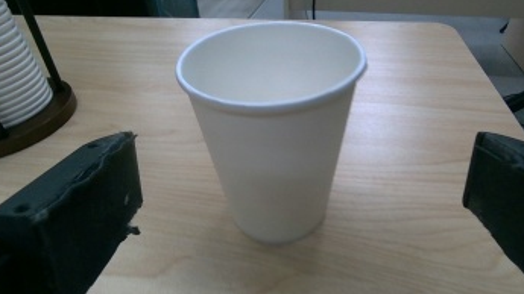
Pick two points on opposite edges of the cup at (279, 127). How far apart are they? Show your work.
Physical span ≈ 6.0 cm
Opposite edges: (212, 154), (352, 98)
Span in pixels = √((352 − 212)² + (154 − 98)²) = 151 px
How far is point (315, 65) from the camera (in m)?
0.160
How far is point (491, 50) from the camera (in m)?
1.837
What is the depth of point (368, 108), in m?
0.260
